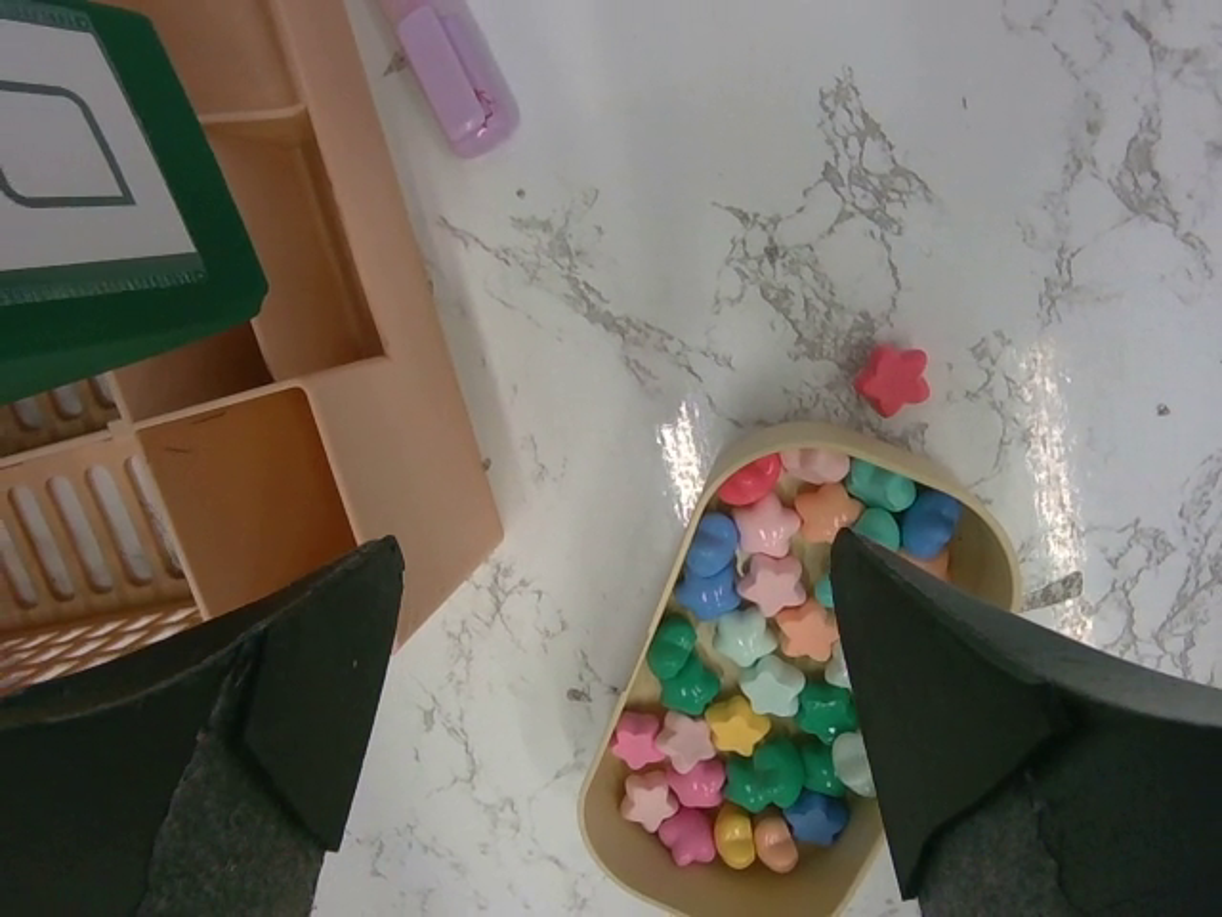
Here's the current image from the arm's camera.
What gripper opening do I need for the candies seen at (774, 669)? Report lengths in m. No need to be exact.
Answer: 0.02 m
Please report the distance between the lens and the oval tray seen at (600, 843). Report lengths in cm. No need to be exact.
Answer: 28 cm
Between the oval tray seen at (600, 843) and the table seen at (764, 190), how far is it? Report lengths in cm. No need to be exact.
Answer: 24 cm
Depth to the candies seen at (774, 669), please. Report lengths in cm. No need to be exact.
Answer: 27 cm
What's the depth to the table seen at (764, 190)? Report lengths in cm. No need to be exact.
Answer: 25 cm
